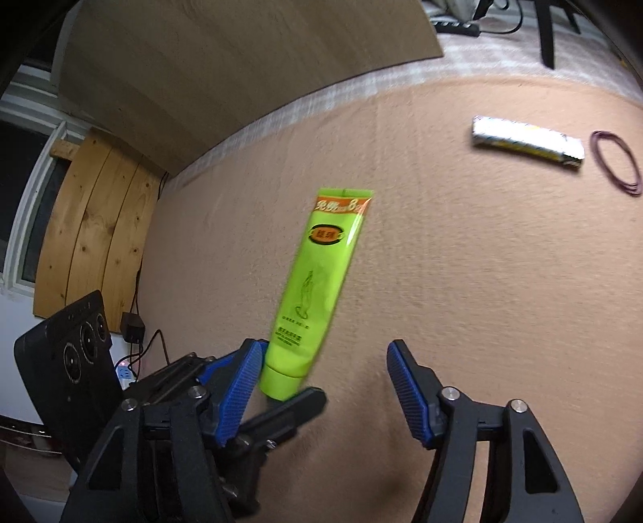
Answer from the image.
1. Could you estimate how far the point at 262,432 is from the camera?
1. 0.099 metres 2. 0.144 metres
1
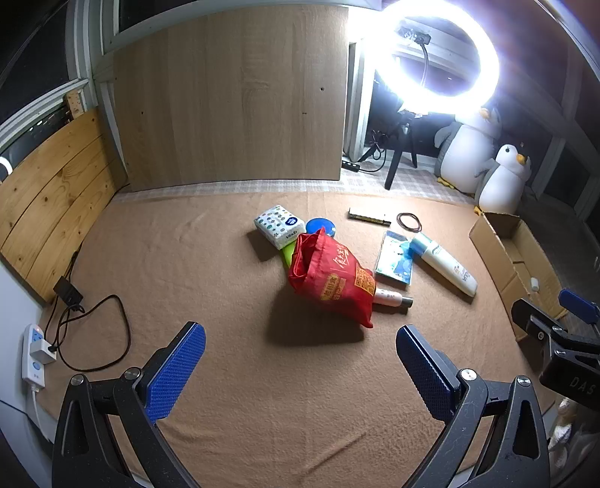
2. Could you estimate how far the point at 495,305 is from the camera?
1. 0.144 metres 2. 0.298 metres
2
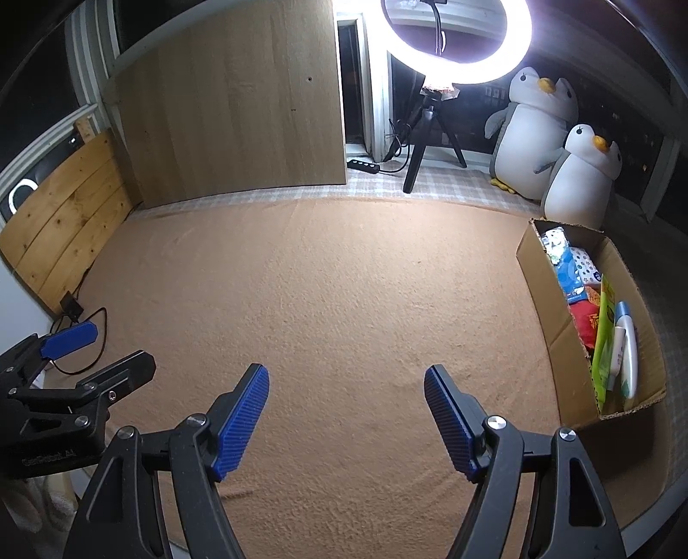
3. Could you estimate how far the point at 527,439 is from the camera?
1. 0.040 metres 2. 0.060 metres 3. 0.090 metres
2
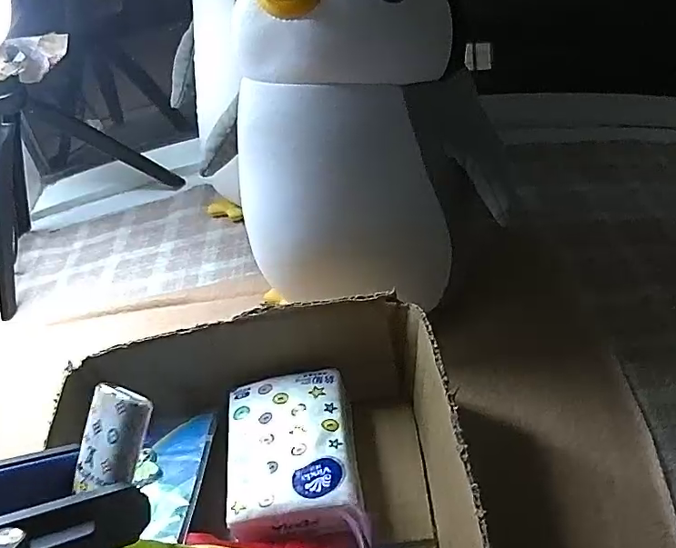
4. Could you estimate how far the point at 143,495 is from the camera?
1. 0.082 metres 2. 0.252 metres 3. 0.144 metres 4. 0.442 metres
3
